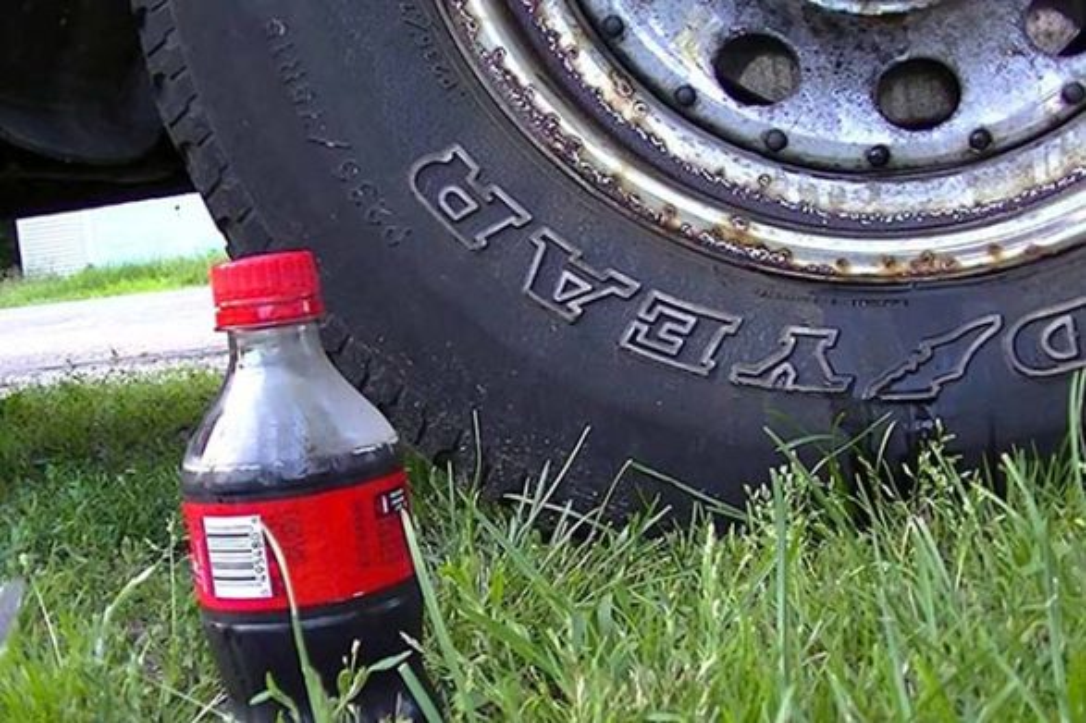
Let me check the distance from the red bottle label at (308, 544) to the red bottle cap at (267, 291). ~2.9 inches.
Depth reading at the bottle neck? ~28.6 inches.
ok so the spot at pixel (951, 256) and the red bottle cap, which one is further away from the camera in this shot The spot at pixel (951, 256).
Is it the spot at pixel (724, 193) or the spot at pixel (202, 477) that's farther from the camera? The spot at pixel (724, 193).
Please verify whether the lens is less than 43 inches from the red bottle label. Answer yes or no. Yes.
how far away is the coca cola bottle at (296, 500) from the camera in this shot ~27.2 inches.
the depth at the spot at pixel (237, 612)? ~27.4 inches.
